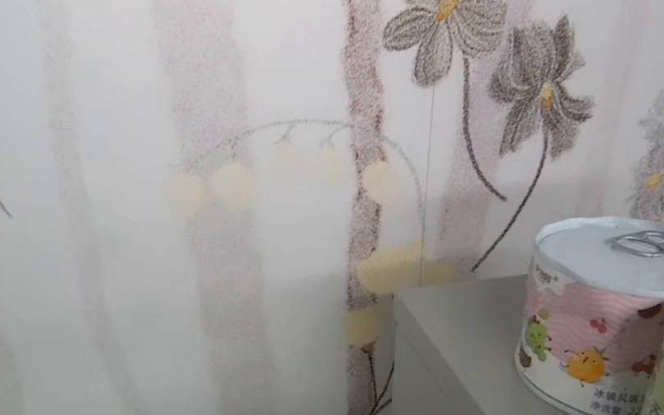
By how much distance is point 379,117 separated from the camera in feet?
1.42

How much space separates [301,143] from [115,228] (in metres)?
0.15

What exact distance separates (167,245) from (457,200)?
23.7cm

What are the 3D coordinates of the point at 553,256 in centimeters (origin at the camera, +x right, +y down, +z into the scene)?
(9.3, 2.1, 25.0)

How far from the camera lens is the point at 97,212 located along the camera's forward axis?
0.38m

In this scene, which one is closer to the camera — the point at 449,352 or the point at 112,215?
the point at 449,352

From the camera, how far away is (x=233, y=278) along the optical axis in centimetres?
43.0

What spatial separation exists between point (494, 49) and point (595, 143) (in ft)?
0.42

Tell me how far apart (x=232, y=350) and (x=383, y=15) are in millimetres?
265

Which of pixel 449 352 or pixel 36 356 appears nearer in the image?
pixel 449 352

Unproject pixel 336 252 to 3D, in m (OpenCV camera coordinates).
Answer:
(0.002, 0.036, 0.454)

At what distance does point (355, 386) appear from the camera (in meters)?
0.50

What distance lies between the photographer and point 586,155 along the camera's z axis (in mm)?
504

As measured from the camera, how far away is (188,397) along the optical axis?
0.45 metres

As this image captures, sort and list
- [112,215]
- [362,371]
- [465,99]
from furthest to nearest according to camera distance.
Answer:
[362,371] > [465,99] > [112,215]

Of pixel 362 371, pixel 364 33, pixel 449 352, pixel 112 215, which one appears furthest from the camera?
pixel 362 371

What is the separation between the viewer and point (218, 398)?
45.5 centimetres

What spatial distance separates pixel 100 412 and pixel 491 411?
0.32 meters

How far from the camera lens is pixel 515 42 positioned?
0.45m

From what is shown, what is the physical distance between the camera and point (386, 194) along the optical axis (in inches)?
17.86

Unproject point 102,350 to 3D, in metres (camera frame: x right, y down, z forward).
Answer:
(-0.182, 0.106, 0.409)

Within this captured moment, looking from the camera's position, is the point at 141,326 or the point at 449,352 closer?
the point at 449,352

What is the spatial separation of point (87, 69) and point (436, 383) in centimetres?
28.2
